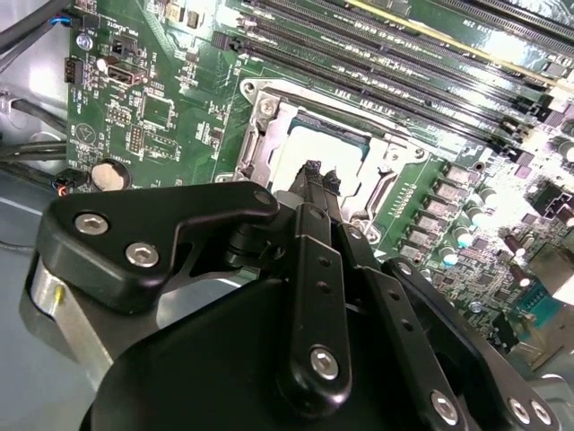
Operator: Depth of the dull silver square cpu near (309, 153) from the viewer, in inches? Leave out the unit.
Robot: 7.3
Operator: Depth of the surface at (517, 338) from the viewer, in inches? Leave out the unit.
Robot: 8.1
Operator: Depth of the surface at (402, 268) from the viewer, in inches? Leave out the unit.
Robot: 4.7
Operator: Depth of the surface at (516, 274) from the viewer, in inches? Leave out the unit.
Robot: 8.1
Operator: Depth of the surface at (390, 224) from the viewer, in inches? Leave out the unit.
Robot: 8.2
Operator: Depth of the surface at (54, 260) from the viewer, in inches? Leave out the unit.
Robot: 2.7
